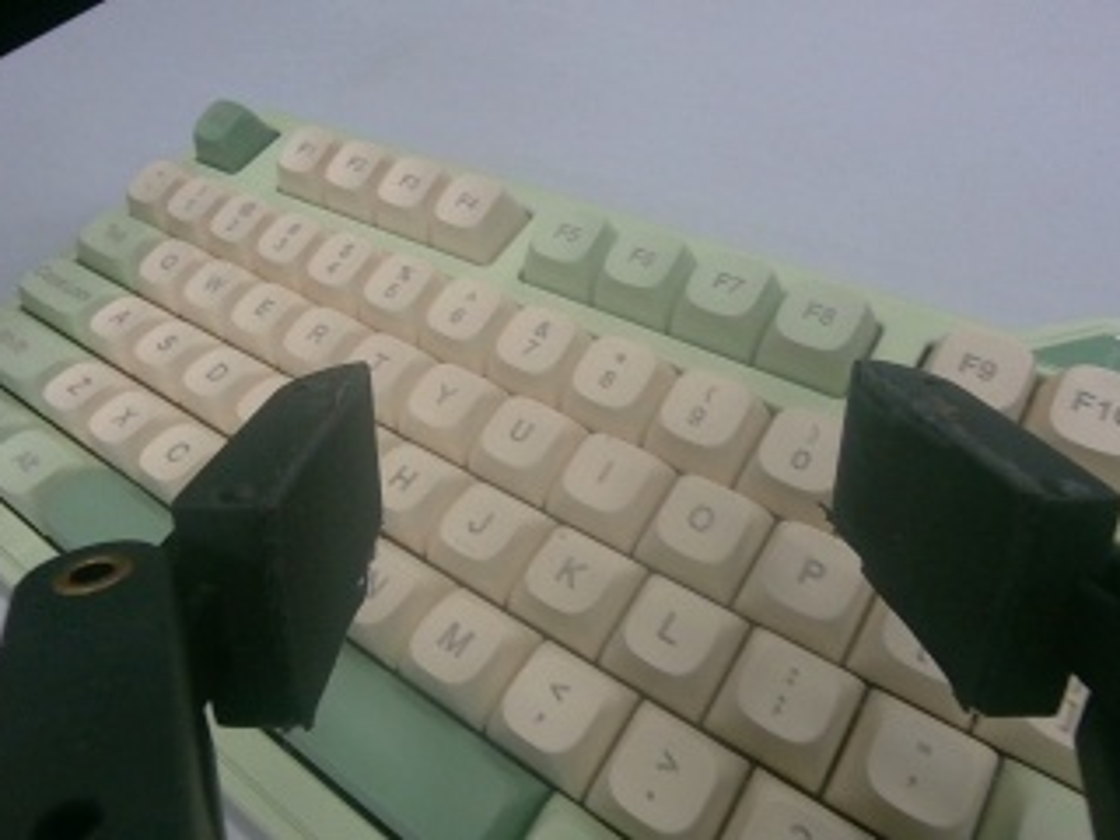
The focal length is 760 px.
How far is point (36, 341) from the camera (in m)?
0.183
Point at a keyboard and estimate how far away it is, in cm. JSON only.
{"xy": [516, 404], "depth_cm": 14.7}
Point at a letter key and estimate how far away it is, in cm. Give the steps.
Location: (610, 509)
Edges: (567, 463), (651, 513)
Apparent size = √((651 − 567)² + (513 − 463)²) = 98 px
True size ≈ 1.7 cm
Depth = focal length × true size / apparent size = 760 × 1.7 / 98 = 13.2 cm
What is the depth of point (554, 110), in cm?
27.0
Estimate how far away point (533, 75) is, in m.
0.287
